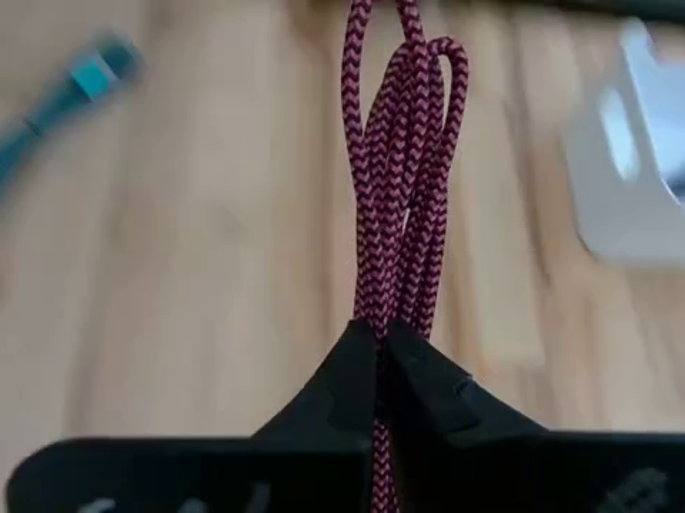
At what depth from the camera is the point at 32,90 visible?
0.30m

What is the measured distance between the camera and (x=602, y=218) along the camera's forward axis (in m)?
0.30

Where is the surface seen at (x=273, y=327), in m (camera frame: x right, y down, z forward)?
(-0.041, 0.041, 0.270)

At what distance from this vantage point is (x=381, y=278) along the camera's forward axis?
0.343ft

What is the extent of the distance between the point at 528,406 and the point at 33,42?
408mm

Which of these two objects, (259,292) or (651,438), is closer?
(651,438)

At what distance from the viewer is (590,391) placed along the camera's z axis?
0.29 metres

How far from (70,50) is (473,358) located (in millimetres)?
342

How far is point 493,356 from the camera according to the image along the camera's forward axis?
11.20 inches

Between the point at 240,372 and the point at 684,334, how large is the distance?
0.965ft

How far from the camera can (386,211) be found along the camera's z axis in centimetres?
10.5

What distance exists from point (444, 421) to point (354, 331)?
38 millimetres

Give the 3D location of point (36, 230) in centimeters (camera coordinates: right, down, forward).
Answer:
(-18.2, -1.6, 26.9)

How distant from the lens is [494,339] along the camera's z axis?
289 mm

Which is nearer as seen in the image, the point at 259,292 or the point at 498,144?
the point at 259,292

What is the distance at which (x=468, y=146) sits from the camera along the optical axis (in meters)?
0.34

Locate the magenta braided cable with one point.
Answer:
(391, 170)

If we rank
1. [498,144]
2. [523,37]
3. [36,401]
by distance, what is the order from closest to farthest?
[36,401], [498,144], [523,37]
